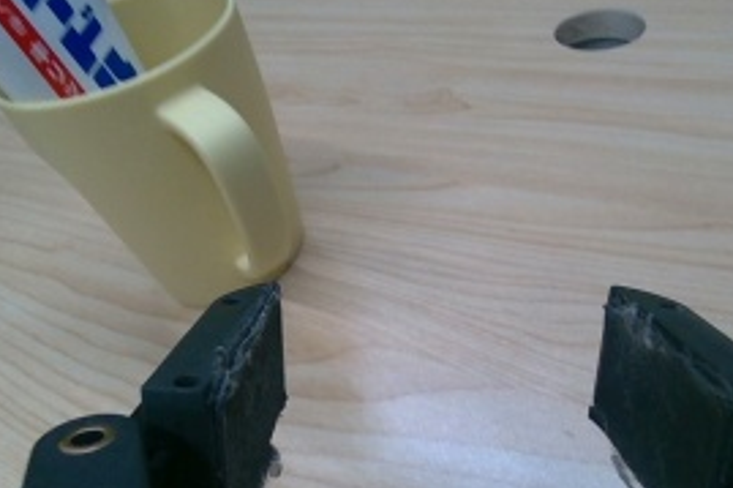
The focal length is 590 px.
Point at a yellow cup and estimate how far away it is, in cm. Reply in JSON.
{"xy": [164, 148], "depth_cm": 18.5}
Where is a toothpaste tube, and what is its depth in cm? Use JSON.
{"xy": [36, 28], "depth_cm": 17.2}
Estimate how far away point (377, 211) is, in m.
0.270
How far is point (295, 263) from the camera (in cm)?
25.9
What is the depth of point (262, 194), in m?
0.181
